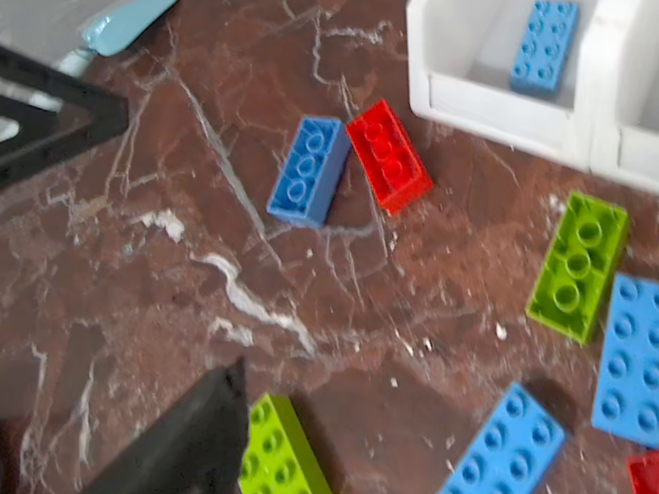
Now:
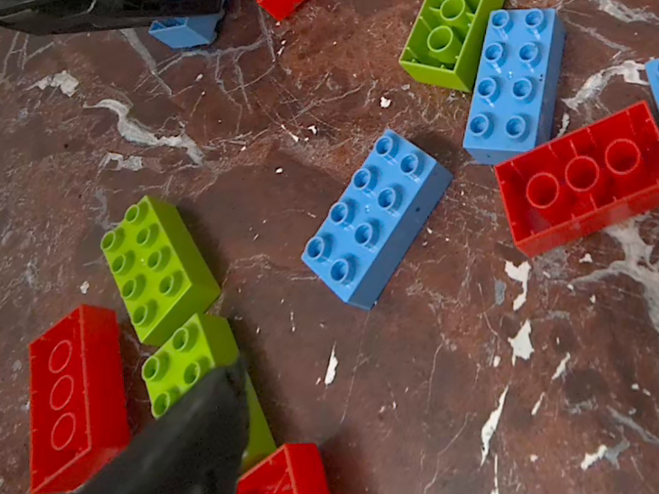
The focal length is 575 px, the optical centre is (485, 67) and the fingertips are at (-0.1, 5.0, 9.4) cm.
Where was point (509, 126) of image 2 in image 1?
[640, 415]
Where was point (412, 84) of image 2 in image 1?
[528, 319]
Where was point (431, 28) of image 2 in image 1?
[556, 279]
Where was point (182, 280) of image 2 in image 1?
out of view
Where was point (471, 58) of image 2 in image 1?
[597, 321]
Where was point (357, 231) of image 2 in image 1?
out of view
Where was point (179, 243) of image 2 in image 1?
[301, 453]
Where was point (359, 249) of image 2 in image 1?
out of view
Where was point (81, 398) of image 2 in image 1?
out of view
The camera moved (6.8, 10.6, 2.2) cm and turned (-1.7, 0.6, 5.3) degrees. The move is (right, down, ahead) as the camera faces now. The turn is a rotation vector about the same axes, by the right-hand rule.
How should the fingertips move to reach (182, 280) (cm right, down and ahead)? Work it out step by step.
Match in image 1: out of view, so can't triangulate
Estimated depth ≈ 26.3 cm
Right of the camera ≈ -13.9 cm
Down from the camera ≈ 9.1 cm
Offset = (right, down, depth) − fingertips = (-13.9, 9.1, 26.3) − (-0.1, 5.0, 9.4) = (-13.8, 4.1, 16.9) cm
If I closed now, would that point be between the fingertips? no
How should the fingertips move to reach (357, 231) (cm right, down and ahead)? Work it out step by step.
Match in image 1: out of view, so can't triangulate
Estimated depth ≈ 23.7 cm
Right of the camera ≈ -5.3 cm
Down from the camera ≈ 6.3 cm
Offset = (right, down, depth) − fingertips = (-5.3, 6.3, 23.7) − (-0.1, 5.0, 9.4) = (-5.2, 1.3, 14.3) cm
If I closed now, would that point be between the fingertips? no
